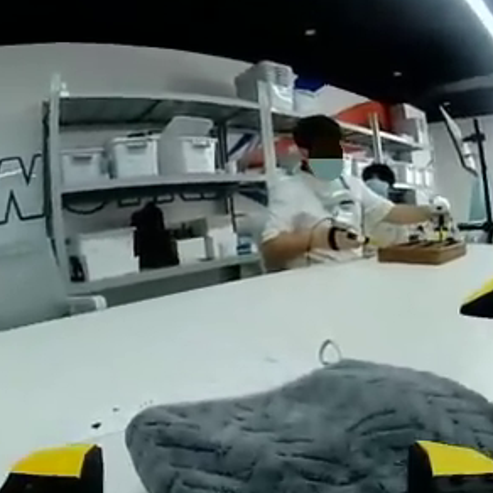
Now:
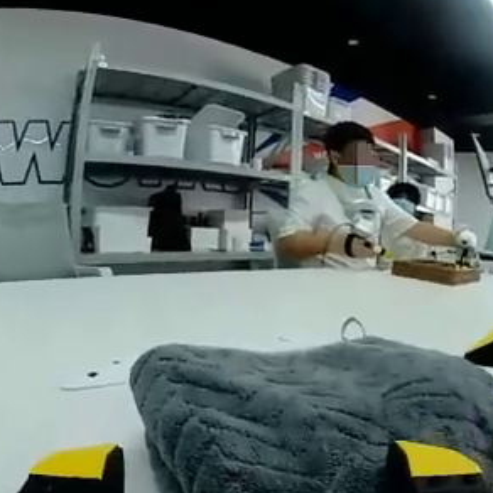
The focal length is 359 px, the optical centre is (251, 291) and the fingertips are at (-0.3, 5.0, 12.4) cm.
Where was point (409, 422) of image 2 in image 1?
[369, 459]
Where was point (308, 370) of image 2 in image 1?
[282, 411]
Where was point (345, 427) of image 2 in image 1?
[308, 473]
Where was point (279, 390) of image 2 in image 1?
[253, 440]
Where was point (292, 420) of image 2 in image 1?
[262, 470]
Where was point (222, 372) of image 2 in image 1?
[201, 431]
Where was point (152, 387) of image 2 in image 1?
[144, 451]
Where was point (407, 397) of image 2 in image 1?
[368, 433]
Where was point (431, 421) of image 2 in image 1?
[390, 455]
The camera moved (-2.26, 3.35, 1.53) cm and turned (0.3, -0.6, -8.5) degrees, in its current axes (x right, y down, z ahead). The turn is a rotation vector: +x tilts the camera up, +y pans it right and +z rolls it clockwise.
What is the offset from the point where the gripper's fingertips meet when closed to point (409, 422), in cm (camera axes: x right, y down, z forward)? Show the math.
Match in image 1: (369, 459)
Lens distortion: too large to triangulate
Depth by eye ≈ 14.0 cm
Right of the camera ≈ 7.0 cm
Down from the camera ≈ 5.8 cm
From the fingertips = (right, down, depth) − fingertips = (7.0, 5.8, 14.0) − (-0.3, 5.0, 12.4) = (7.3, 0.8, 1.6) cm
Between the fingers? no
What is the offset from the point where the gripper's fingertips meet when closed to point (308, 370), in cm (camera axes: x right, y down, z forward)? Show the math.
Match in image 1: (282, 411)
Lens distortion: too large to triangulate
Depth by eye ≈ 19.4 cm
Right of the camera = (x − centre x) × depth ÷ focal length = (308 − 251) × 19.4 ÷ 359 = 3.1 cm
Down from the camera = (y − centre y) × depth ÷ focal length = (370 − 291) × 19.4 ÷ 359 = 4.3 cm
From the fingertips = (right, down, depth) − fingertips = (3.1, 4.3, 19.4) − (-0.3, 5.0, 12.4) = (3.4, -0.7, 7.0) cm
Between the fingers? no
